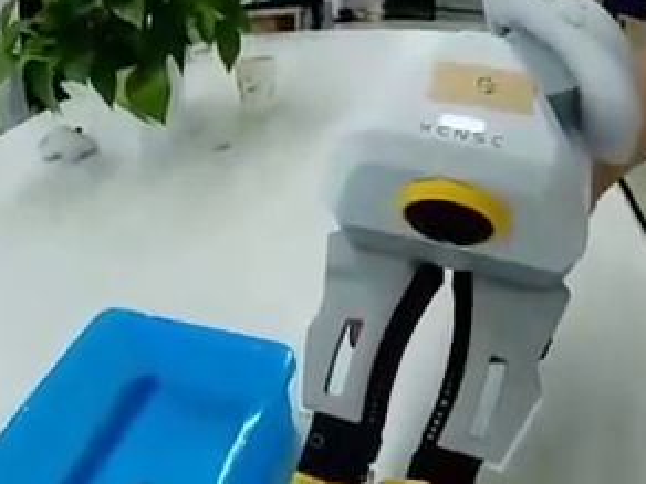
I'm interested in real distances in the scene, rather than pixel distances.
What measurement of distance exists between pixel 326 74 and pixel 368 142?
2.935 feet

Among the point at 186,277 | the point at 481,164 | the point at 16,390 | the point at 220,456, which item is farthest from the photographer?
the point at 186,277

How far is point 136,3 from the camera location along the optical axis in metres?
0.42

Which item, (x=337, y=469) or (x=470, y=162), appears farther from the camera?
(x=337, y=469)

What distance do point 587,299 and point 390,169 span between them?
0.27 metres

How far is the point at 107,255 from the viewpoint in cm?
40.1

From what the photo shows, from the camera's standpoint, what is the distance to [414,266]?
6.22 inches

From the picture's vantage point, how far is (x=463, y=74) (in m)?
0.11

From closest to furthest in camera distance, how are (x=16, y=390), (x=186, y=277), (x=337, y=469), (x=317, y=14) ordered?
1. (x=337, y=469)
2. (x=16, y=390)
3. (x=186, y=277)
4. (x=317, y=14)

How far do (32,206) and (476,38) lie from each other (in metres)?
0.58

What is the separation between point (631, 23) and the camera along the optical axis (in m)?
4.03

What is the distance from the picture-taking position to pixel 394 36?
4.625ft

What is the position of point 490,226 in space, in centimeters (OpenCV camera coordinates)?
(4.1, -0.4, 10.9)

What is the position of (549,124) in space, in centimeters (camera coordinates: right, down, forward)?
(5.2, -2.8, 9.8)

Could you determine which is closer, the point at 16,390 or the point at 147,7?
the point at 16,390

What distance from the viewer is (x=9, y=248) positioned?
434 mm

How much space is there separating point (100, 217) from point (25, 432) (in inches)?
12.64

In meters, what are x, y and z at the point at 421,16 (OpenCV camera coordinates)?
(1.279, -3.096, 5.753)

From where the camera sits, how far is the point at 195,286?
1.151ft

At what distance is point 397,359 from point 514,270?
0.171 feet

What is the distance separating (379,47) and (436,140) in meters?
1.25

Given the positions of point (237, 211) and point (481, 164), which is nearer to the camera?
point (481, 164)

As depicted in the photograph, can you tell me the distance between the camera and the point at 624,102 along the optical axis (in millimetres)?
98
